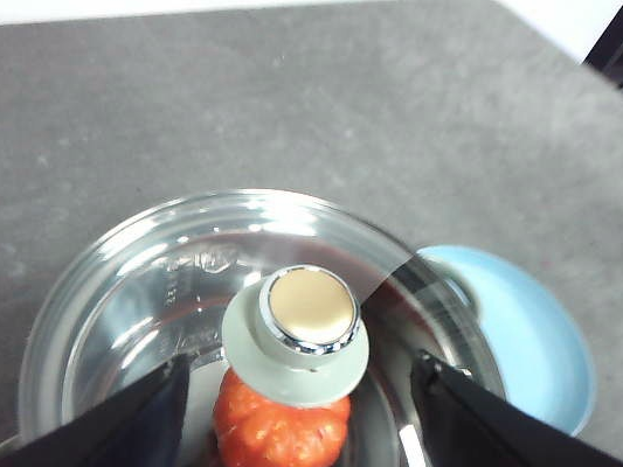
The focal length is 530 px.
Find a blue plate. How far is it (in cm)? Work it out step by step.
Pixel: (535, 342)
Edges: (473, 249), (581, 428)
Size in pixels = sqrt((581 - 473)^2 + (428 - 249)^2) = 209 px
True size ≈ 18.2 cm
Depth = focal length * true size / size in pixels = 530 * 18.2 / 209 = 46.2 cm
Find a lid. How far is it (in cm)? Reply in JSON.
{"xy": [144, 297], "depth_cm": 31.1}
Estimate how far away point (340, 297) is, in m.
0.233
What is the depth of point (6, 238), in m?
0.431
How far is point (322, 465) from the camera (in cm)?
27.7
